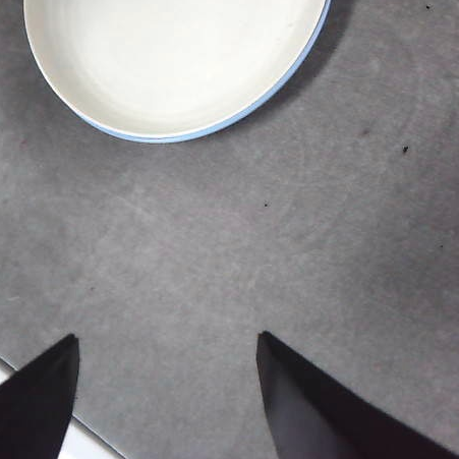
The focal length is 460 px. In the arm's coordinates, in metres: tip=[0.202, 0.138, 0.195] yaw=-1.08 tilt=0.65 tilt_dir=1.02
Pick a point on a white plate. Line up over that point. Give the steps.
White plate: at (150, 67)
Going straight down, the gripper lands at: (264, 334)
Gap right in the image ~ -0.070 m
Gap up in the image ~ 0.180 m
Image right, in the arm's axes = (cos(yaw), sin(yaw)) = (cos(-1.08), sin(-1.08)) = (0.471, -0.882)
Image up, in the arm's axes = (-sin(yaw), cos(yaw)) = (0.882, 0.471)
Move = gap right * image right + gap up * image up = -0.070 * (0.471, -0.882) + 0.180 * (0.882, 0.471) = (0.126, 0.147) m
New position = tip + move = (0.202, 0.138) + (0.126, 0.147) = (0.328, 0.285) m
Length of the move = sqrt(0.126**2 + 0.147**2) = 0.194 m
Lined up before moving (within 0.02 m)? 0.194 >= 0.02, so no
